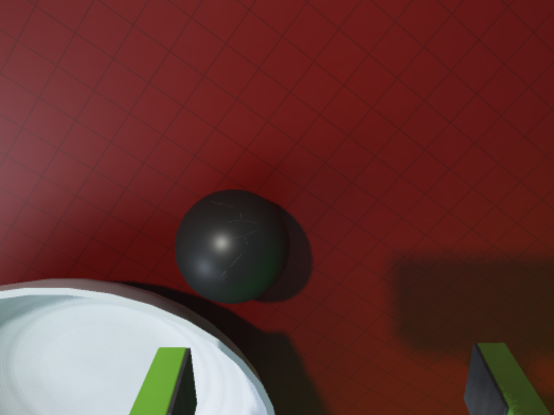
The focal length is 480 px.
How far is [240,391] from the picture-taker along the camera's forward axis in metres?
0.225

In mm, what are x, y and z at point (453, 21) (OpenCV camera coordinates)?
(63, -66, 164)

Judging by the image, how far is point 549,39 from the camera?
0.166 metres

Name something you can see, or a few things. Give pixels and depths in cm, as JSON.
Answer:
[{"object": "ball", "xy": [232, 246], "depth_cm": 16.1}, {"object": "bowl", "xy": [56, 371], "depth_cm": 23.6}]

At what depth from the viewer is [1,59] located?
173 millimetres

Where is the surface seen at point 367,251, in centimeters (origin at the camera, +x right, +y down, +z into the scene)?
(4.0, 1.9, 20.9)

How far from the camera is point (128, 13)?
16.5cm

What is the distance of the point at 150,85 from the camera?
0.578 ft

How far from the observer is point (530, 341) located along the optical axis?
0.234 metres

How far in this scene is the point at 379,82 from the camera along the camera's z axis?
17.4 cm

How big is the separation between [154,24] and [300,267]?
0.114 metres

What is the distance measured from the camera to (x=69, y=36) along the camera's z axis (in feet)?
0.553
